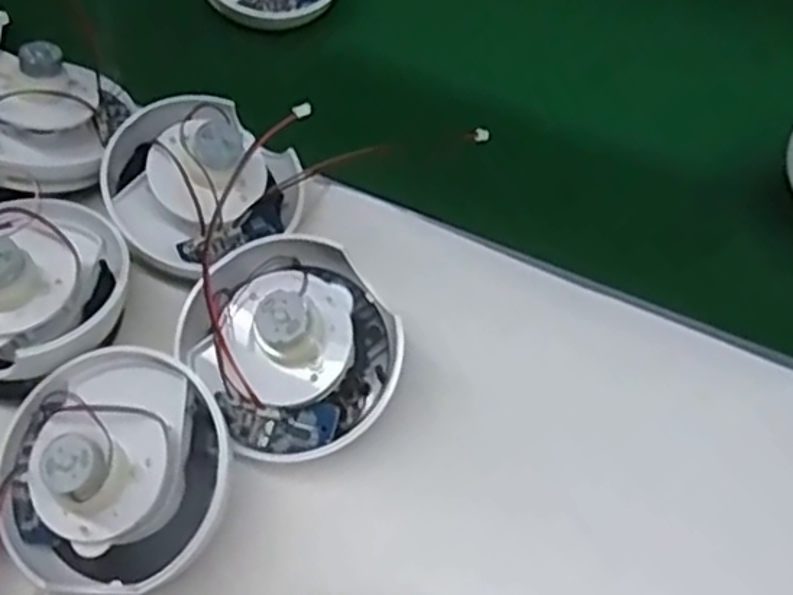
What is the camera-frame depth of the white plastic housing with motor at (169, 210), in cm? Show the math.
Edges: (99, 189), (303, 189)
Actual span parallel to the image plane ~ 10.9 cm
Apparent span = 303 - 99 = 204 px
Focal length ~ 880 px
Depth = focal length * actual span / apparent span = 880 * 10.9 / 204 = 47.0 cm
